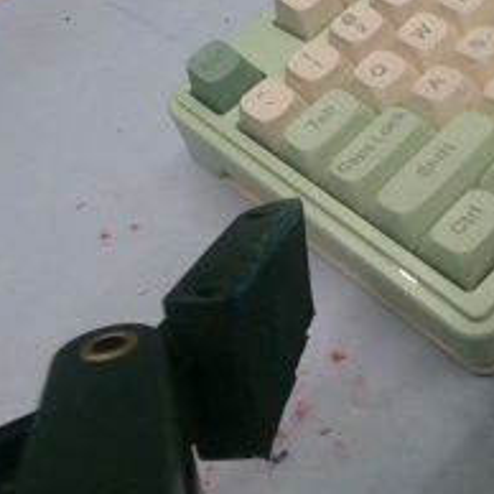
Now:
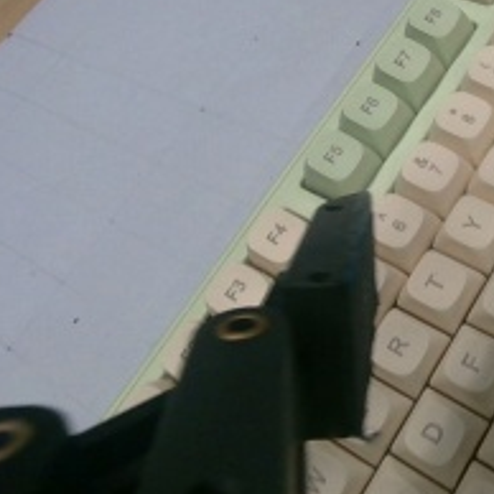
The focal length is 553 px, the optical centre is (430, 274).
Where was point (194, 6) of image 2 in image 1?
out of view
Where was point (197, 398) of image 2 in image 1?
on the gripper
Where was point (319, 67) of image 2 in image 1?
out of view
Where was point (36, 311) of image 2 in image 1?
[196, 16]
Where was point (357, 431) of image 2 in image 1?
on the gripper
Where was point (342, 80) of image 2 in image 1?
out of view
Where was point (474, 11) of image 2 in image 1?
out of view
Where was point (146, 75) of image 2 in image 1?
out of view
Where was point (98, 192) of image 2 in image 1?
out of view
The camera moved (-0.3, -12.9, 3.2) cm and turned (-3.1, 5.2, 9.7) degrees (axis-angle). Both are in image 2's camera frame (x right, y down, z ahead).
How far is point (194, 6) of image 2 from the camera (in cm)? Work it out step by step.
In image 1: out of view, so can't triangulate
Depth by eye ≈ 26.8 cm
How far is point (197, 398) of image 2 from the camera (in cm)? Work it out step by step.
In image 1: it moves with the camera, so can't triangulate
Depth by eye ≈ 6.3 cm
